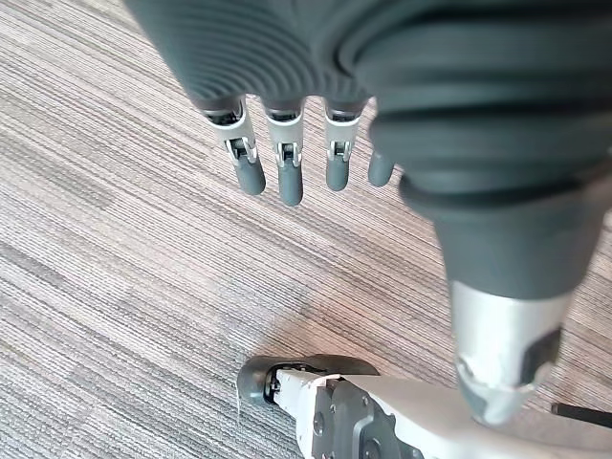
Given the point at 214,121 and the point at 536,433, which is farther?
the point at 214,121

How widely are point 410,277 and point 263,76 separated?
450 millimetres

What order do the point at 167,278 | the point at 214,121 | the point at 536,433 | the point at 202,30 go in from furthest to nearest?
1. the point at 167,278
2. the point at 214,121
3. the point at 536,433
4. the point at 202,30

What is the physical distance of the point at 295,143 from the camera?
6.02 inches

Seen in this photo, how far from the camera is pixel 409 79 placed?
45 mm

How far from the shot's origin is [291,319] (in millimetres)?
444

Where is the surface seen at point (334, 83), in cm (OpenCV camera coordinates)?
(0.5, -3.9, 7.4)

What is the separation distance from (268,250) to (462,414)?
1.266 feet

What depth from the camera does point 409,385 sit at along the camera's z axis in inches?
5.81

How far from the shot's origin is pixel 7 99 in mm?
478

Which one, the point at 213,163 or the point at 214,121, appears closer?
the point at 214,121

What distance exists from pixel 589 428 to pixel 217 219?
1.517 feet

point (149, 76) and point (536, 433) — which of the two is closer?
point (536, 433)

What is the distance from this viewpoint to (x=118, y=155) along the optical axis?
48.0cm

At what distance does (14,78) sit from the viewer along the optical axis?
0.488 metres

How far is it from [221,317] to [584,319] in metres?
0.612

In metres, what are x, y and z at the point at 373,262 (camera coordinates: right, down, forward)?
(0.098, 0.042, 0.477)

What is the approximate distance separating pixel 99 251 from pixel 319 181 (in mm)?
366

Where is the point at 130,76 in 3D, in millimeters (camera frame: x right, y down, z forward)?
(-328, -288, 516)

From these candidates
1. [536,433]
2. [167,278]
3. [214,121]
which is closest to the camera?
[536,433]

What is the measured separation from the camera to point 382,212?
50.4cm

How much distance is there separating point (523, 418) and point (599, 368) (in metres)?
0.580

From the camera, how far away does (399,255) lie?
485 millimetres
